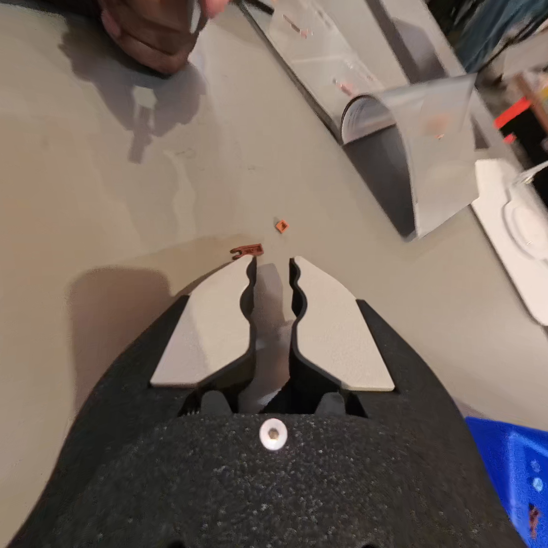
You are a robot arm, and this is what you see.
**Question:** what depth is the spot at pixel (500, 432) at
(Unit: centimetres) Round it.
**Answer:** ~14 cm

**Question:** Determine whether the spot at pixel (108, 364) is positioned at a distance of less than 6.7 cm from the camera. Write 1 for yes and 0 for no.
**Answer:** 0

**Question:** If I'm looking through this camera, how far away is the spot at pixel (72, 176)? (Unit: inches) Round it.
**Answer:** ~5 in

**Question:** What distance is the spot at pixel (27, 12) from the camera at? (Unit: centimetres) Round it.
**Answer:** ~16 cm

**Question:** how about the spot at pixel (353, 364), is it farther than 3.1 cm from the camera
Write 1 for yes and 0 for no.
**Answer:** 1

